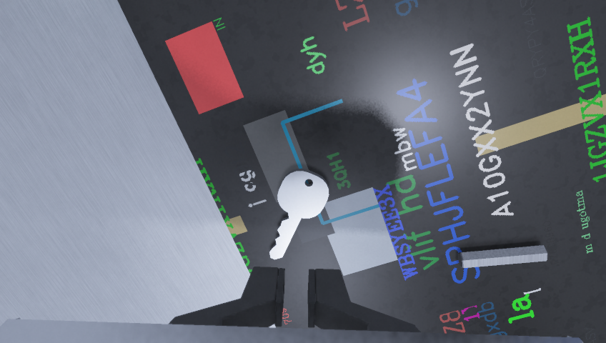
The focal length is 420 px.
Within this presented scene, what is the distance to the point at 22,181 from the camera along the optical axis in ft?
0.716

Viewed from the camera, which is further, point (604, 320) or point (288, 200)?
point (604, 320)

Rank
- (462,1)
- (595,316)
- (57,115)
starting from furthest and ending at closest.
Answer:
(595,316)
(57,115)
(462,1)

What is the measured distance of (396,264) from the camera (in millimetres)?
224

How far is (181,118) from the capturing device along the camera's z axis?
201 mm

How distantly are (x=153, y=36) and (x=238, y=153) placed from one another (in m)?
0.066

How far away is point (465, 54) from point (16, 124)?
0.709 ft

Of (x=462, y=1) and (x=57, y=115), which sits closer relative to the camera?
(x=462, y=1)

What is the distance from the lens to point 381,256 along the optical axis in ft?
0.730

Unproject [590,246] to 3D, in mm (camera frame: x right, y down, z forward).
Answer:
(147, 38, 215)

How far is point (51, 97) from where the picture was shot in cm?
20.2

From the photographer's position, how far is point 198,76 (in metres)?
0.194

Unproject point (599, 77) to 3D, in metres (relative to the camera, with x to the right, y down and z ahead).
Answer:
(0.132, -0.042, 0.187)

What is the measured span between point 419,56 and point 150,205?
0.498ft

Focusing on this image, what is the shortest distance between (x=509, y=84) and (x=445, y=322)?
0.132 metres

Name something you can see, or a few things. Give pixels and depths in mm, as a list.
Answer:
- key [298, 204]: 210 mm

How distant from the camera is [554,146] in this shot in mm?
198

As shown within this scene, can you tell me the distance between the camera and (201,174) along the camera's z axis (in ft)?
0.697
